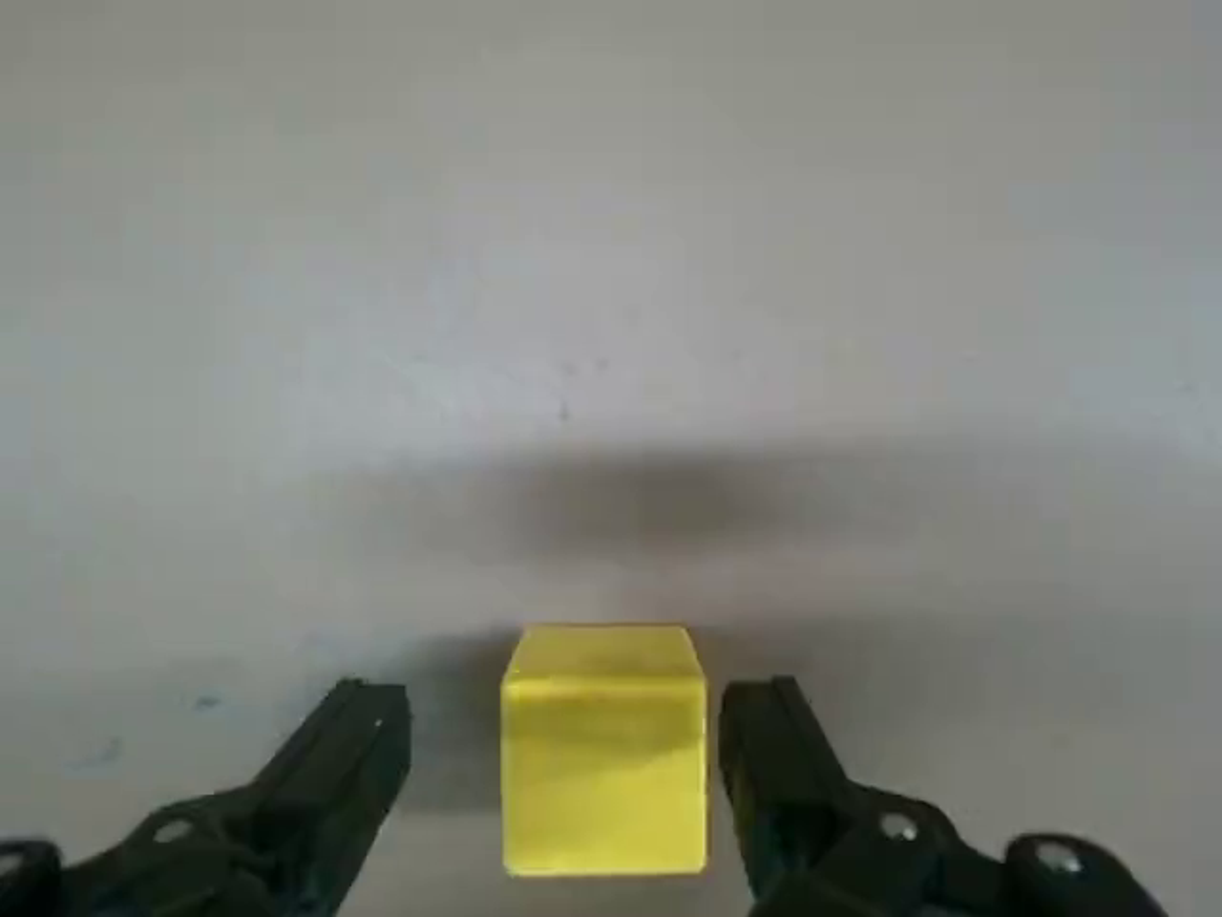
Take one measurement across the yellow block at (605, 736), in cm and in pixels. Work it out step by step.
Actual span ≈ 6.4 cm
Opposite edges: (605, 625), (605, 875)
Span in the image = 875 − 625 = 250 px
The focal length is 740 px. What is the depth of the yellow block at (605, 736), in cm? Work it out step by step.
Distance = focal length × actual span / span in the image = 740 × 6.4 / 250 = 18.9 cm
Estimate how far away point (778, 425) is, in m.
0.22
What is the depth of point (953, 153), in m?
0.21
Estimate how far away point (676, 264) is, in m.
0.22
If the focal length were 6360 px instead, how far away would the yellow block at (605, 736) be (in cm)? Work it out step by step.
Distance = focal length × actual span / span in the image = 6360 × 6.4 / 250 = 162.8 cm
